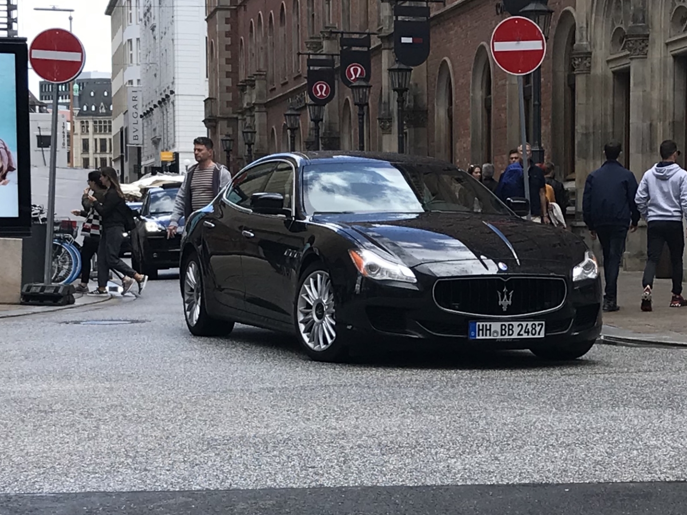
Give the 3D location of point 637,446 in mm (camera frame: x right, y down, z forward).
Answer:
(1242, 800, 6365)

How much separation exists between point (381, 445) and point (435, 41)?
30539 mm

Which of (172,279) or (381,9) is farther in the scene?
(381,9)

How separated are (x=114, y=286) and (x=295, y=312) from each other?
29.4ft

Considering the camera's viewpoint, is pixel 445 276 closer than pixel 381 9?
Yes

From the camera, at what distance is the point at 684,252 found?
19.5 metres

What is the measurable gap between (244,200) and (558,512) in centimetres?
708

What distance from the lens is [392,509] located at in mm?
5172

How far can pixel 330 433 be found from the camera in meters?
6.85

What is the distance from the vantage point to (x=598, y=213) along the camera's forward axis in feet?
48.7

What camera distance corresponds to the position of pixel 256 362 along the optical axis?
403 inches

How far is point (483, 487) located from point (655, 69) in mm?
17989

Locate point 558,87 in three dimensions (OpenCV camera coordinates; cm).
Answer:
(403, -318, 2818)

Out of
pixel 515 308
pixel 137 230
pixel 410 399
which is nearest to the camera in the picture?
pixel 410 399

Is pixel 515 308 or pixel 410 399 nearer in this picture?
pixel 410 399

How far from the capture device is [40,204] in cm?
2558

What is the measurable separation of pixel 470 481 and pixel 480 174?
24.0 m

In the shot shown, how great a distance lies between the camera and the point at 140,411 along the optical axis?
7.67 metres

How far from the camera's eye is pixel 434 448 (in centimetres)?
639

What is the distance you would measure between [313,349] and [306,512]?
5069 mm

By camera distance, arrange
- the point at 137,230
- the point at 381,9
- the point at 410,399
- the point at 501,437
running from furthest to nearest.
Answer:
the point at 381,9 > the point at 137,230 > the point at 410,399 > the point at 501,437

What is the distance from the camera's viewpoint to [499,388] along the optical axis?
856 centimetres

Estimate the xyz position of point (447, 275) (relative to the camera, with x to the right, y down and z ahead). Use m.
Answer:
(0.64, 0.11, 9.39)
